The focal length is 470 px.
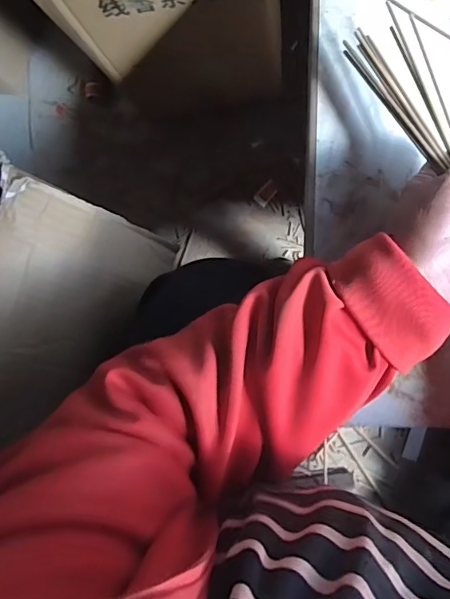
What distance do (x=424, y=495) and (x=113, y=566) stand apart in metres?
0.65

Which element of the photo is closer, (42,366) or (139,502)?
(139,502)

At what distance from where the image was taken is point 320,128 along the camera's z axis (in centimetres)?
35.5

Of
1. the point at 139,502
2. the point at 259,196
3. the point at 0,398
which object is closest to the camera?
the point at 139,502

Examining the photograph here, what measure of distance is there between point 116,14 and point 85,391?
0.46m

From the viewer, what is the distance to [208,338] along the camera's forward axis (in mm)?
297

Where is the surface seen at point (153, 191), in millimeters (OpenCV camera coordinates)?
(-114, -196, 812)

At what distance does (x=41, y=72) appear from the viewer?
864mm

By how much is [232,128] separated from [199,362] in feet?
1.93

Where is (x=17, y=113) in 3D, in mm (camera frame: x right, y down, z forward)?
(-348, -336, 843)

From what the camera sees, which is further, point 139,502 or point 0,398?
point 0,398

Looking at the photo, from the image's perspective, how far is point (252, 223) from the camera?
2.641 feet

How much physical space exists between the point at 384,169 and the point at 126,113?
24.91 inches

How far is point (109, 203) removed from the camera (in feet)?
2.65

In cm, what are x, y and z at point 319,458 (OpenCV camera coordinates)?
(15.6, 22.9, 77.5)

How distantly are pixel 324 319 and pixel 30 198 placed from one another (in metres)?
0.29

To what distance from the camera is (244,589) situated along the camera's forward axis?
0.652ft

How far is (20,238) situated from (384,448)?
60.1 centimetres

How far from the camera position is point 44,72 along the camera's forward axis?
34.08 inches

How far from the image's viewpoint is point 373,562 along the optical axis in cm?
22.3

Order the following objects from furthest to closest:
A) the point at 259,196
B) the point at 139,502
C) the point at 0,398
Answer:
1. the point at 259,196
2. the point at 0,398
3. the point at 139,502

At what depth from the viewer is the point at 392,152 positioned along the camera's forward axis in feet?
1.13
